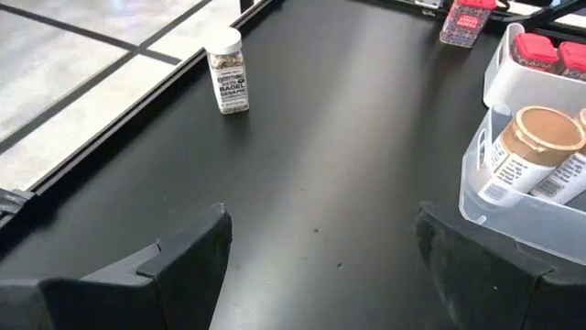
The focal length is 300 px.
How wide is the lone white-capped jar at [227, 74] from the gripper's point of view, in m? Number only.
0.044
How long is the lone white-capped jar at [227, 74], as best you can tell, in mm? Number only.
112
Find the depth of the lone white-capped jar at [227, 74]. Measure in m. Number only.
0.379
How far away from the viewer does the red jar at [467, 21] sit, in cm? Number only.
54.4
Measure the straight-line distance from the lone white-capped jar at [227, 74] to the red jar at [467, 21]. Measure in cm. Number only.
46.3
